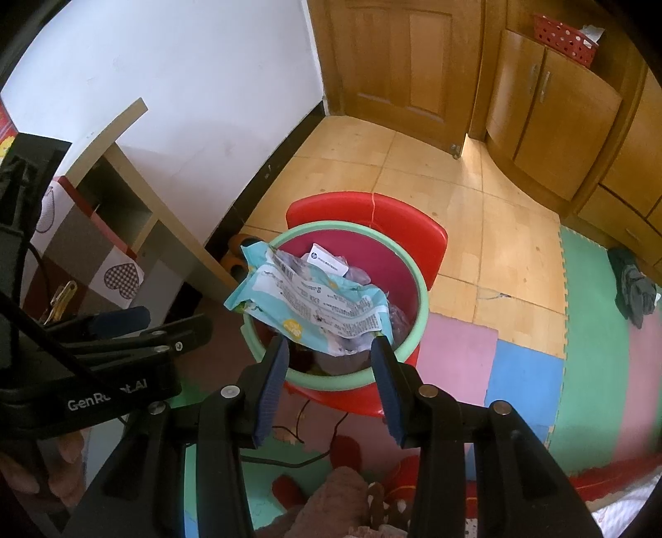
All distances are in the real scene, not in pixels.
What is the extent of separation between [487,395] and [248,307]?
2.500 ft

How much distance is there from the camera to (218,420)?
0.061 m

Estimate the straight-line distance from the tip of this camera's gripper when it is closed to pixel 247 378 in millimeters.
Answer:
53

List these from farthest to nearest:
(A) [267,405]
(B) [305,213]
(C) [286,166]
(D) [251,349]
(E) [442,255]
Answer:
(C) [286,166] → (B) [305,213] → (E) [442,255] → (D) [251,349] → (A) [267,405]

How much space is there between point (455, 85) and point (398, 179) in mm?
554

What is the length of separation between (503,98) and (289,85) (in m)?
1.050

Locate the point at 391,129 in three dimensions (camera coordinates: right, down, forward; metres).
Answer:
(0.346, -0.857, 1.266)

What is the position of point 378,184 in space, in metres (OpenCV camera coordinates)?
(0.208, -0.414, 1.073)

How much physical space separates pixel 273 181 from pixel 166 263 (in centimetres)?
69.8

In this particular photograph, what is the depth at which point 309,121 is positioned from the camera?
1294 mm

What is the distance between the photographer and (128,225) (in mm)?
313

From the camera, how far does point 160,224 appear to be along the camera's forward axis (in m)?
0.353

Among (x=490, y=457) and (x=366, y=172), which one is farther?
(x=366, y=172)

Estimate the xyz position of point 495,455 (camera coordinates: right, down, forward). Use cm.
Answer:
(4.6, 5.0, 4.7)

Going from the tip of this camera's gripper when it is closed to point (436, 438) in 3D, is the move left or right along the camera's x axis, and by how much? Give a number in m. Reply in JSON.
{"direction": "right", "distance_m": 0.027}

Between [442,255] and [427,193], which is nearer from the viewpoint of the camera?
[442,255]

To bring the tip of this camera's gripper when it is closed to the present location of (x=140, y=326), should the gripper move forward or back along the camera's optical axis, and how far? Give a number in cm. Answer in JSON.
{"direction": "forward", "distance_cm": 2.9}

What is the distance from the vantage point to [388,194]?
1.040 meters

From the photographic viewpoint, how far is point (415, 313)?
317mm

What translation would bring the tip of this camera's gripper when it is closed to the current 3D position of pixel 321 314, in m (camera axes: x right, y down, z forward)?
(-0.013, 0.006, 0.162)

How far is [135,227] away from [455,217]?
1048 mm

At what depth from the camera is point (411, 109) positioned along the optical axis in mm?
1067

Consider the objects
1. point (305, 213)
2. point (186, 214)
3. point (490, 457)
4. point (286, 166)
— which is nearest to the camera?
point (490, 457)

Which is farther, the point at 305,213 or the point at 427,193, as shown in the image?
the point at 427,193

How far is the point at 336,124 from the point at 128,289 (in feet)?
4.916

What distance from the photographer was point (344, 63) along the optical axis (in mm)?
1036

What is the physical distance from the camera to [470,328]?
0.729 metres
